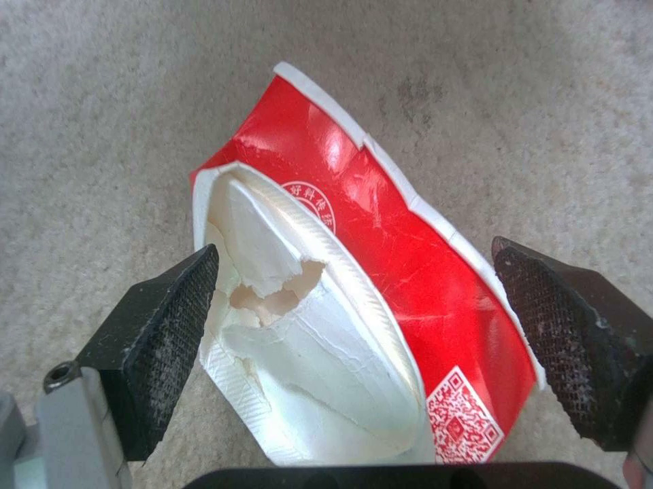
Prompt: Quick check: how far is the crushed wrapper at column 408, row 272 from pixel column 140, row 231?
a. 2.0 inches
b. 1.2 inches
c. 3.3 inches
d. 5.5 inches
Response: d

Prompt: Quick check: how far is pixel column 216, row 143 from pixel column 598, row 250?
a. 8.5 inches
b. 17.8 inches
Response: a

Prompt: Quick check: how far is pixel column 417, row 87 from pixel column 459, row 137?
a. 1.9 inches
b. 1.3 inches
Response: b

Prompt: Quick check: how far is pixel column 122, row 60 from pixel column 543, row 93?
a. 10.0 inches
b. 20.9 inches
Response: a

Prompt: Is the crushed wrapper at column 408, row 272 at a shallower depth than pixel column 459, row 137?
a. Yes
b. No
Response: a

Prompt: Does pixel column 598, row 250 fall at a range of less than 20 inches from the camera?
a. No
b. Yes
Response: b

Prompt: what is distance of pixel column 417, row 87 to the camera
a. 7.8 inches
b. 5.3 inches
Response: a

